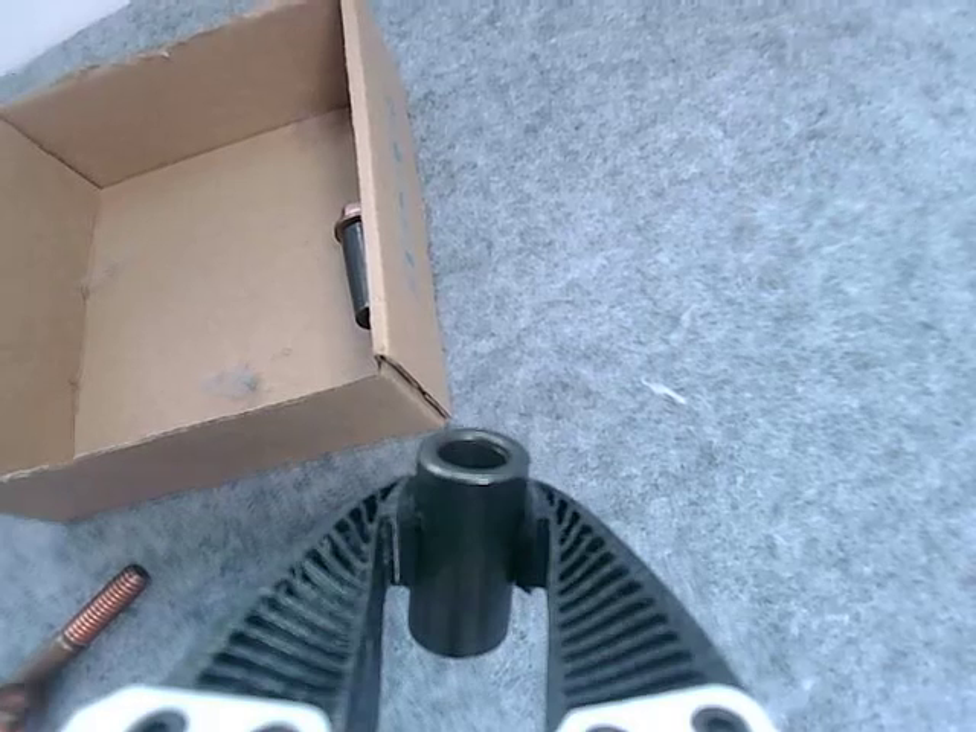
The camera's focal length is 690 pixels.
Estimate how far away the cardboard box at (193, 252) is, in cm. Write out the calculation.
Real size ≈ 15.9 cm
Edges: (160, 51), (231, 478)
Size in the image = √((231 − 160)² + (478 − 51)²) = 433 px
Distance from the camera = focal length × real size / size in the image = 690 × 15.9 / 433 = 25.3 cm
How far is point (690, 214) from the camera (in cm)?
22.7
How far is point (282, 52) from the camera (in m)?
0.259
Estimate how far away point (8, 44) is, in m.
0.351
